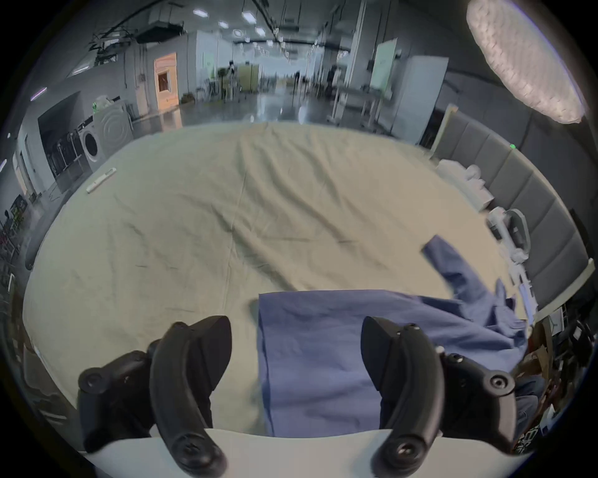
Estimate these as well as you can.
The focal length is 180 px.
What depth does the camera see the spot at pixel (429, 251) at? Round it. Answer in a sentence.
It's about 29 cm away.
What depth does the camera see the spot at pixel (385, 330) at? Round it. Answer in a sentence.
It's about 8 cm away.
What depth does the camera see the spot at pixel (386, 284) at? Round it. Answer in a sentence.
It's about 24 cm away.
